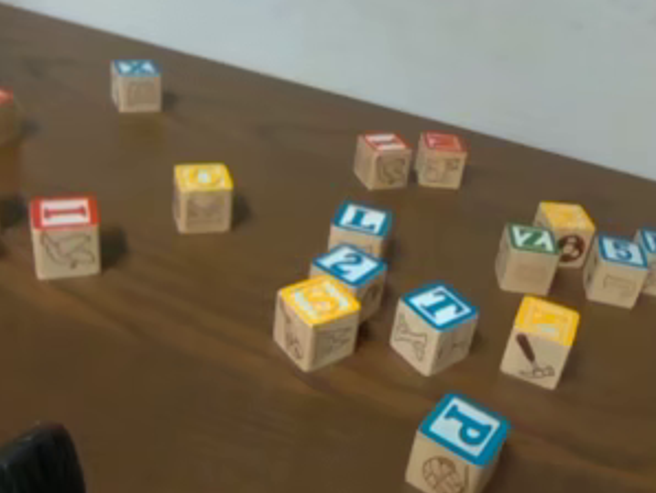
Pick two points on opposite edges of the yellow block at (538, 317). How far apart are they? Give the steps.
Real size ≈ 3.0 cm
Endpoints: (518, 310), (574, 330)
Apparent size = sqrt((574 - 518)^2 + (330 - 310)^2) = 59 px
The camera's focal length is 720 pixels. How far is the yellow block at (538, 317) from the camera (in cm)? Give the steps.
Distance from the camera = focal length * real size / apparent size = 720 * 3.0 / 59 = 36.6 cm
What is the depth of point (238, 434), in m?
0.305
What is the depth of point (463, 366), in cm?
37.0
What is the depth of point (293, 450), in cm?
30.4
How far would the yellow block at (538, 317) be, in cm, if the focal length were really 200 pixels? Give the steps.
Distance from the camera = focal length * real size / apparent size = 200 * 3.0 / 59 = 10.2 cm
